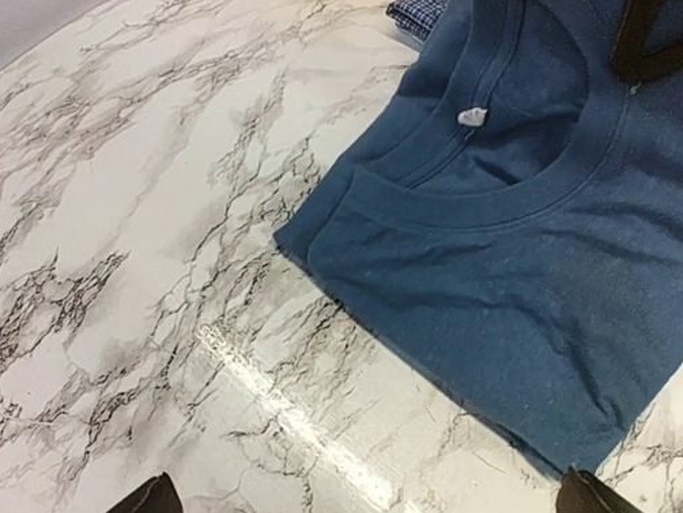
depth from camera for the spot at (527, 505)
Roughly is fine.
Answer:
0.21m
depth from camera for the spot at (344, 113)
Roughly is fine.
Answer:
0.34m
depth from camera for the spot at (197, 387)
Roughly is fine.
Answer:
0.24m
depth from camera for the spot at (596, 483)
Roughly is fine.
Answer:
0.08m
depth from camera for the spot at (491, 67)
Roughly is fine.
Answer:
0.21m
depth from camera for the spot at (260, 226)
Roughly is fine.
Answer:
0.29m
